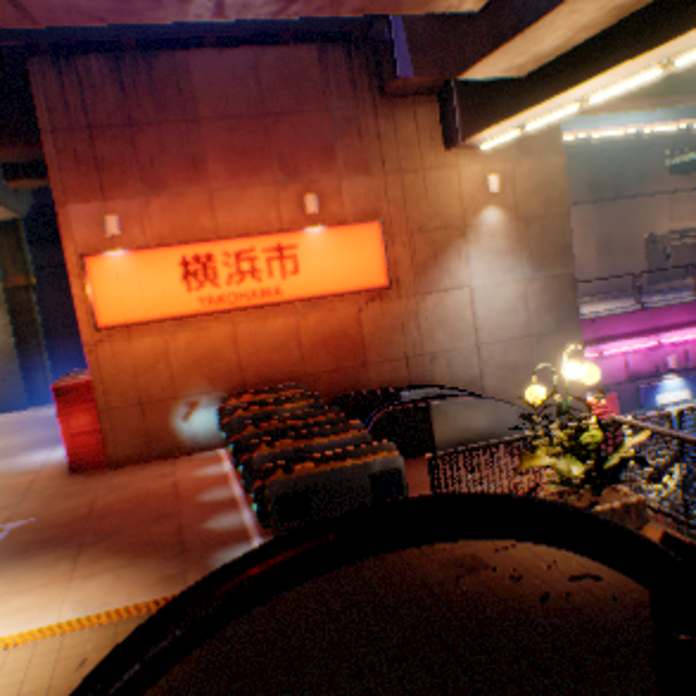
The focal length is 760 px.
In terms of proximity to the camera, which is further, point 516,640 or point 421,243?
point 421,243

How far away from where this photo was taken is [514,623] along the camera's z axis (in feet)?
24.7

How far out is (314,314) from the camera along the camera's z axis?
18.3 metres

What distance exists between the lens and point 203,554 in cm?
1101

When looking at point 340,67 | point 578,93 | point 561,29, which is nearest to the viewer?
point 561,29

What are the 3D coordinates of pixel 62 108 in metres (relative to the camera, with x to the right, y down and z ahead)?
(-5.89, -5.01, 16.80)

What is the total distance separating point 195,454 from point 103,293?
4.08 metres

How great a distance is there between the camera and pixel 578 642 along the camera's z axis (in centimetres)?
696

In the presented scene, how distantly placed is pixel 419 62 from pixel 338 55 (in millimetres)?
3195

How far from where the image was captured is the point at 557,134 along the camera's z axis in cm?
1942

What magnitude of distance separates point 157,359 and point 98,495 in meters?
3.54

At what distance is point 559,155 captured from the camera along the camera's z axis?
1948 centimetres

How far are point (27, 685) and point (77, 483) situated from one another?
351 inches

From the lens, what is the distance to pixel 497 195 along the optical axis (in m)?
19.2

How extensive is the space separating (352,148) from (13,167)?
12.5m

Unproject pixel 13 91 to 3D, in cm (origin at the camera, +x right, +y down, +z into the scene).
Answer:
(-812, -627, 1981)

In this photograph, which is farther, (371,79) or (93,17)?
(371,79)

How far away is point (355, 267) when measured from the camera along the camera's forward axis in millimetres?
18272

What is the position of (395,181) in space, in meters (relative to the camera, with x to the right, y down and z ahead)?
(1.24, -3.99, 18.54)

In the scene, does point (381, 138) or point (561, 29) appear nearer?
point (561, 29)

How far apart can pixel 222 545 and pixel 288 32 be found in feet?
39.4

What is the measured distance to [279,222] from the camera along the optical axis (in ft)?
59.0

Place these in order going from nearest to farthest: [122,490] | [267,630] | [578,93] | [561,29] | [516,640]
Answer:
1. [516,640]
2. [267,630]
3. [561,29]
4. [578,93]
5. [122,490]
